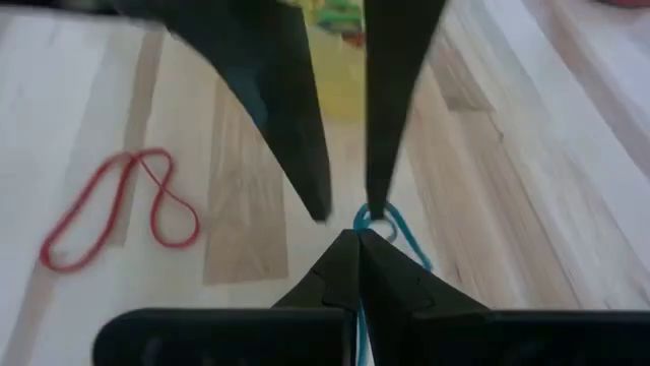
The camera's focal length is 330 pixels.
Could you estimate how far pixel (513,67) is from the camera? ~292 millimetres
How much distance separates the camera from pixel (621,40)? ~329 millimetres
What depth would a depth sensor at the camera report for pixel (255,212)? ~200 millimetres
